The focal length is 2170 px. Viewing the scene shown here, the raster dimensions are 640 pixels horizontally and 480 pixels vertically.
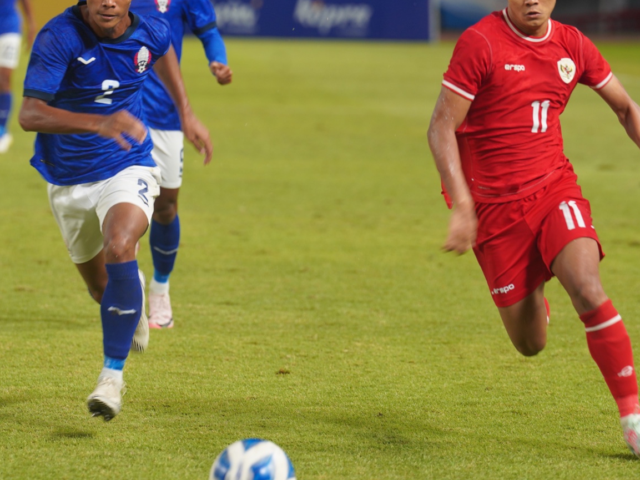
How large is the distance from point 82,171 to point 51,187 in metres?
0.37

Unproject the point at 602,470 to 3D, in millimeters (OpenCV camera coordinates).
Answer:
(1044, 851, 8034)

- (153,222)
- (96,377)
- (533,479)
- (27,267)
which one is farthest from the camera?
(27,267)

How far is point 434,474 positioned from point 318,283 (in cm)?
618

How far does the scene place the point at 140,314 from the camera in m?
9.21

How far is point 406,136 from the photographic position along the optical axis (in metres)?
29.0

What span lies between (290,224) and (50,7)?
180 feet

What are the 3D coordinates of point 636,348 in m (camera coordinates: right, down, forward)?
(1.67, 0.57, 11.43)

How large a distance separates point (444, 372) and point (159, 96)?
2.61m

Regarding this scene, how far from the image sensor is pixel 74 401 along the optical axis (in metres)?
9.38

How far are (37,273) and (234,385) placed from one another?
4.66 m

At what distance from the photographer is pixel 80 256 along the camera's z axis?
1016 centimetres

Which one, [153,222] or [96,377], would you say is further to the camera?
[153,222]

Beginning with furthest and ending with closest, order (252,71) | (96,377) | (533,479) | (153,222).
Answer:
(252,71)
(153,222)
(96,377)
(533,479)

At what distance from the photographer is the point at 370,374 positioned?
10.4 meters

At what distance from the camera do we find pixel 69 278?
14.1 m

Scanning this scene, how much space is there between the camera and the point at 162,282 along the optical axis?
12330 mm

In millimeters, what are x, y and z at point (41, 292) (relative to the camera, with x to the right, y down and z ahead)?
(-1703, 323, 13337)

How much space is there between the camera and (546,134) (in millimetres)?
9044

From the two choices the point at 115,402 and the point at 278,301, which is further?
the point at 278,301

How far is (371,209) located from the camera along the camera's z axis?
19.5 meters

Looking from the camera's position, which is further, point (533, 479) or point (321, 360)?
point (321, 360)

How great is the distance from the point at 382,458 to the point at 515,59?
1735mm
